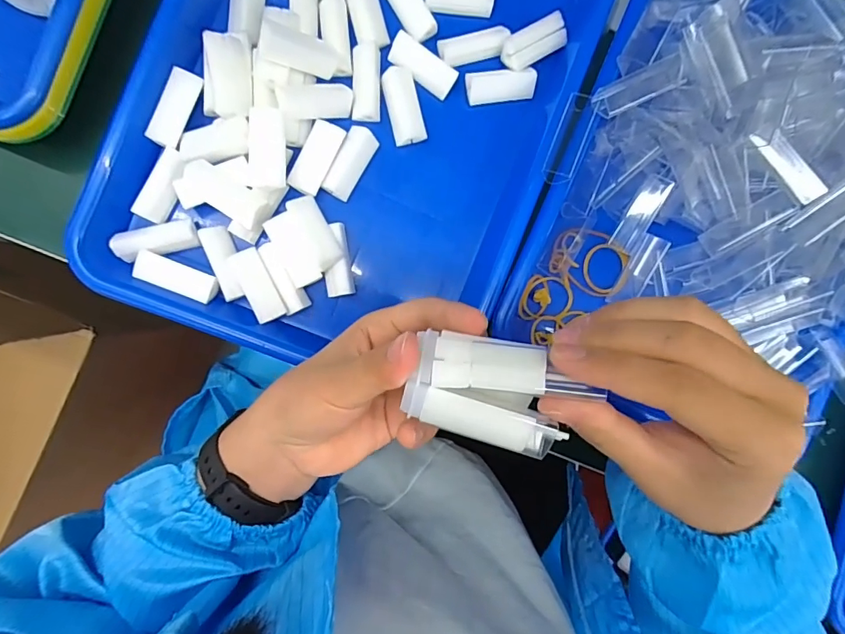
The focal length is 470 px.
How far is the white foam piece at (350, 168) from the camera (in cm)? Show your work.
Opposite edges: (369, 129), (330, 194)
Real size ~ 4.9 cm
Size in the image = sqrt((369 - 330)**2 + (194 - 129)**2) = 76 px
Depth = focal length * real size / size in the image = 470 * 4.9 / 76 = 30.3 cm
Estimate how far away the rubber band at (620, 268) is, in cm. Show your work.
Opposite edges: (617, 248), (595, 294)
Real size ~ 3.7 cm
Size in the image = sqrt((617 - 595)**2 + (294 - 248)**2) = 51 px
Depth = focal length * real size / size in the image = 470 * 3.7 / 51 = 34.1 cm
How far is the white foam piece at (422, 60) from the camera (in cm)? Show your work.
Opposite edges: (392, 43), (451, 88)
Real size ~ 4.8 cm
Size in the image = sqrt((451 - 392)**2 + (88 - 43)**2) = 74 px
Depth = focal length * real size / size in the image = 470 * 4.8 / 74 = 30.5 cm
